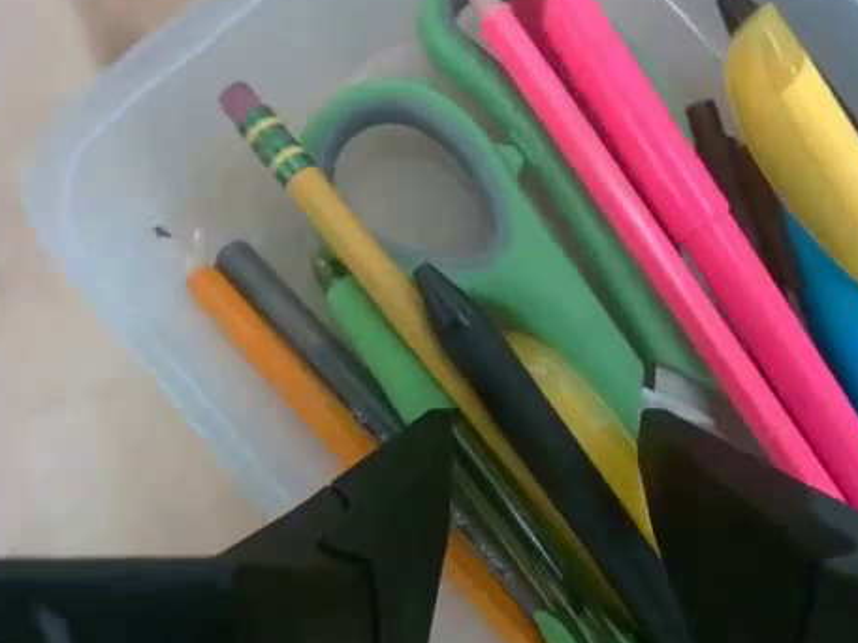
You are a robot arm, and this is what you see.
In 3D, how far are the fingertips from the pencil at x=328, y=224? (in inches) approx. 2.1 inches
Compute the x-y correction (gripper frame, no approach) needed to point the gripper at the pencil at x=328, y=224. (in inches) left by 1.5 inches / up by 1.4 inches
